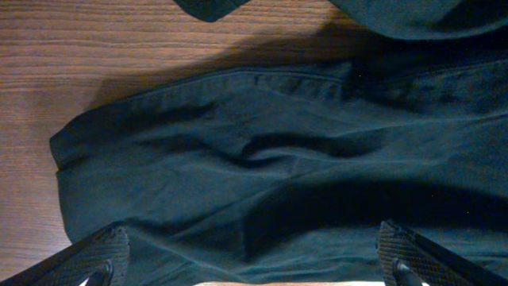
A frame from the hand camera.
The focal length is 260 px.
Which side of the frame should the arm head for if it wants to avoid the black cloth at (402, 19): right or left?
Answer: left
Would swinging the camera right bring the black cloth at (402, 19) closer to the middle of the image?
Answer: yes
